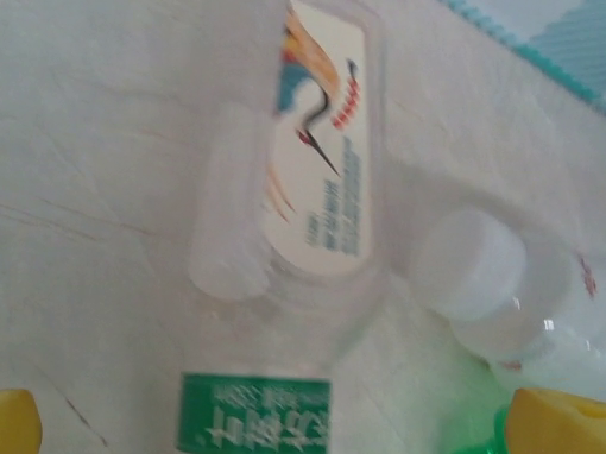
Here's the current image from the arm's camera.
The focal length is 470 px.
Along the viewing direction, how far away is point (443, 31)? In inches, please. 11.0 inches
Check if point (392, 193) is closer to camera than point (555, 325). No
From where the camera is, is point (416, 58) the more distant one compared to point (477, 371)? Yes
